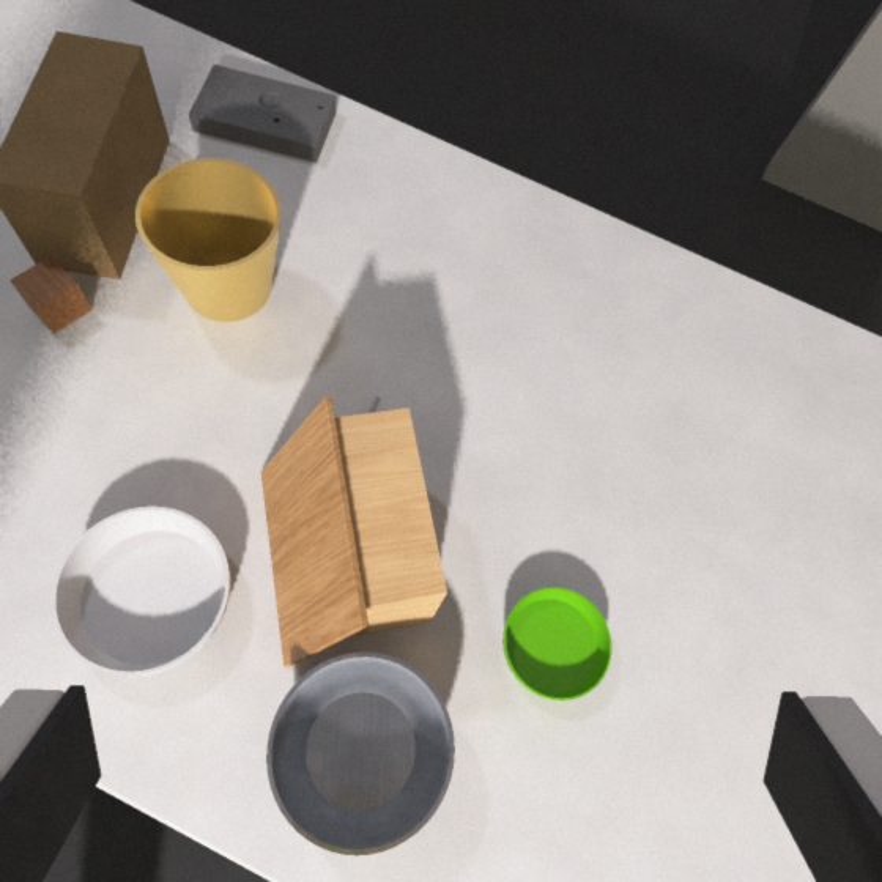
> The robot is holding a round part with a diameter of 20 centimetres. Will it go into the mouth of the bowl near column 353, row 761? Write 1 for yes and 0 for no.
0
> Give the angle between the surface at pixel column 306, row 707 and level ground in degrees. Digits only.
59
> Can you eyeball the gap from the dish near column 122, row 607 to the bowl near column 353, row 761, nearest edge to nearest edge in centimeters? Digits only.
6
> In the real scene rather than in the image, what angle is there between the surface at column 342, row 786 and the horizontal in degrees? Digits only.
0
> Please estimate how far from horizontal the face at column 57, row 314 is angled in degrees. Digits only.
90
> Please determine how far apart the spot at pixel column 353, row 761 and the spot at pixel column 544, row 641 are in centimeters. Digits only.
13
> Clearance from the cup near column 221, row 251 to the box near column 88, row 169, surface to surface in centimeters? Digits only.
3
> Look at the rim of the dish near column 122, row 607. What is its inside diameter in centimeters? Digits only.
9
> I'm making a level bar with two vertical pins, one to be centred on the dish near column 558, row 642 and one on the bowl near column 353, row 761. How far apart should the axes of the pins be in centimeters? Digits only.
13
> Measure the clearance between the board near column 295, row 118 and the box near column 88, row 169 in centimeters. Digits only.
2
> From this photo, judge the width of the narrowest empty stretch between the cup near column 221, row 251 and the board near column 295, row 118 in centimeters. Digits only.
9
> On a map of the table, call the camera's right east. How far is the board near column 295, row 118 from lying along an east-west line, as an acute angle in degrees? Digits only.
12
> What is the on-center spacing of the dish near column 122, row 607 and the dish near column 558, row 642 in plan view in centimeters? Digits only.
24
